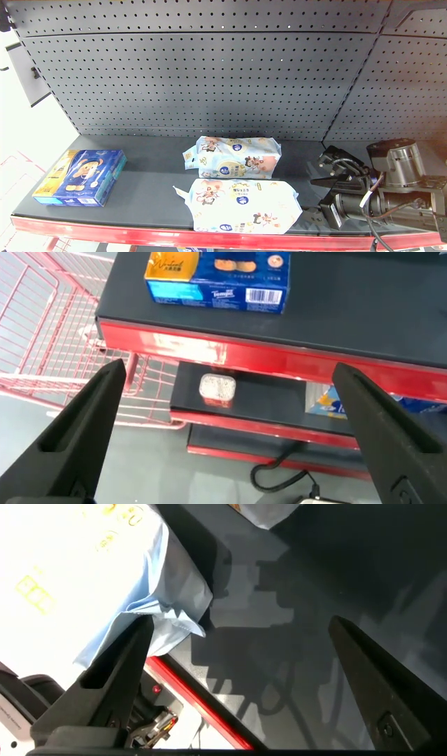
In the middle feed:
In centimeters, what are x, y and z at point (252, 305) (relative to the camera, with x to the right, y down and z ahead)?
(3.3, -8.6, 33.0)

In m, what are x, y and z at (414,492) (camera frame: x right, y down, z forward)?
(0.053, 0.032, 0.079)

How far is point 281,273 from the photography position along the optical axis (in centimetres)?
30.0

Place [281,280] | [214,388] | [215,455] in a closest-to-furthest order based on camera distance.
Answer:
[281,280] < [214,388] < [215,455]

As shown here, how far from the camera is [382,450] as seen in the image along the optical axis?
9.5 cm

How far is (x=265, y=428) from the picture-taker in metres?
0.738

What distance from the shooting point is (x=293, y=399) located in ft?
2.455

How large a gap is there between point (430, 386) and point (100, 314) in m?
0.416

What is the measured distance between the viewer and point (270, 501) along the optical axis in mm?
1169

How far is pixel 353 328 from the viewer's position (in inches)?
13.21

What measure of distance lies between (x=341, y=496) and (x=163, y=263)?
1152 millimetres

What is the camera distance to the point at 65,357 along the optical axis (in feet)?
4.077

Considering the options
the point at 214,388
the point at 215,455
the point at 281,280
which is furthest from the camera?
the point at 215,455

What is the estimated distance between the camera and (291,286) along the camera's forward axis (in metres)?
0.359

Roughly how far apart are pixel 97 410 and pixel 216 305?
26.6 cm

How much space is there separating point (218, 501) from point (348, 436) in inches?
27.61

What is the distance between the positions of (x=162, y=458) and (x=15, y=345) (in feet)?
3.356

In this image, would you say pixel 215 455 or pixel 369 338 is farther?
pixel 215 455

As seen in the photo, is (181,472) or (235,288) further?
(181,472)

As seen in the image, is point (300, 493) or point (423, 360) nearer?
point (423, 360)

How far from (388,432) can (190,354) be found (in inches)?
11.46

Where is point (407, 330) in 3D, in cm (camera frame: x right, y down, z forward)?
(21.7, -5.6, 33.4)

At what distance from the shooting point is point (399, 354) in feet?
1.059
